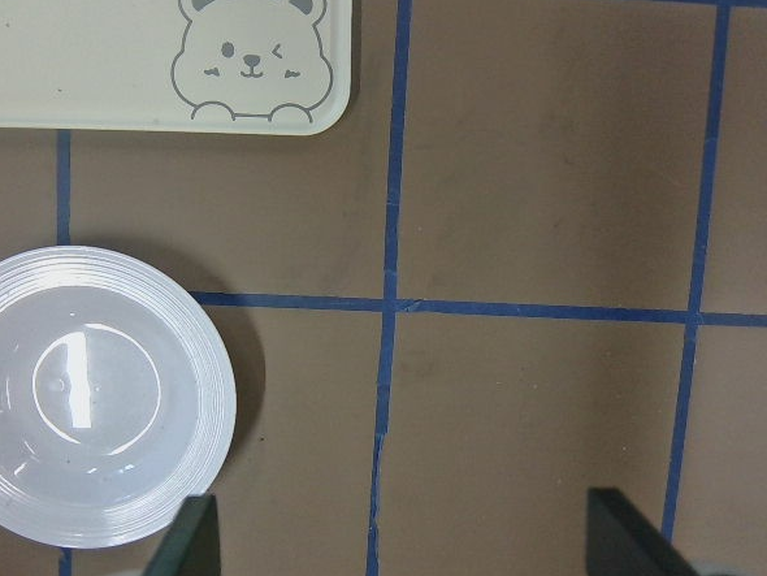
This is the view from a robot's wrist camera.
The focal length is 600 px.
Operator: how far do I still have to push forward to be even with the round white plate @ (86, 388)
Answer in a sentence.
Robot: The round white plate lies ahead of the gripper tips, along the gripper axis, by 29.7 centimetres.
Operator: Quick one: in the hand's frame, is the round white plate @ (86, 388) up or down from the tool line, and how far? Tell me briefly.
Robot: Go 4.6 centimetres down.
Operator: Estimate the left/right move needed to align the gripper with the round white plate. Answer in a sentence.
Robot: Measured left/right from the fingertips, the round white plate sits 21.7 centimetres to the left.
